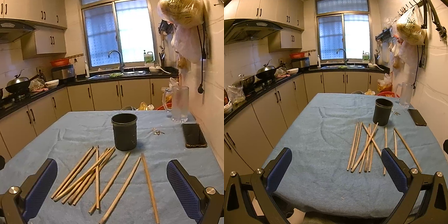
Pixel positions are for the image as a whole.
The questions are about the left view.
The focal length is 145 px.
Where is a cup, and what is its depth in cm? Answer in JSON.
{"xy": [124, 132], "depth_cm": 43.0}
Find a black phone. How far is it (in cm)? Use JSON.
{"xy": [193, 135], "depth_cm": 45.7}
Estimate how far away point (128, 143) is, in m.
0.446
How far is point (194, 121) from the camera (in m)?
0.573
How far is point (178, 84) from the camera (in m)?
1.292
